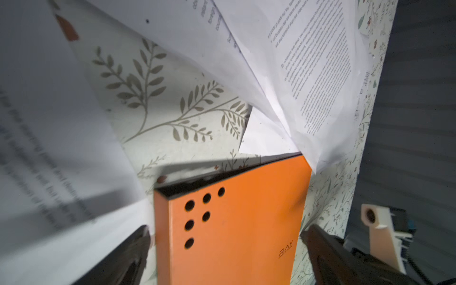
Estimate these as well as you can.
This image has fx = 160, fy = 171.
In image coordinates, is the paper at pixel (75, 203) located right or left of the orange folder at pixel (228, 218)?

Left.

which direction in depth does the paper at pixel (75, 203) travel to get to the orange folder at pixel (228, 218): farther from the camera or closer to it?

Farther.

